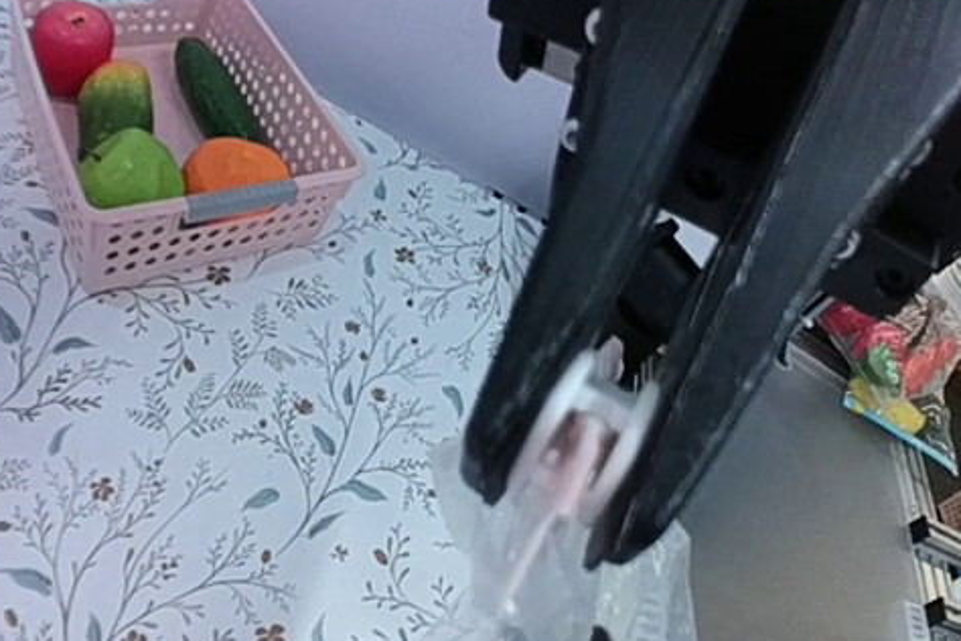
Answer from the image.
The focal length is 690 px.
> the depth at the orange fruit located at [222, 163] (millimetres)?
Roughly 432 millimeters
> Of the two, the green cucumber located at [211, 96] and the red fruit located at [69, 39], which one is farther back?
The green cucumber
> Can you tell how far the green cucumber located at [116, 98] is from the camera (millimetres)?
Roughly 418 millimeters
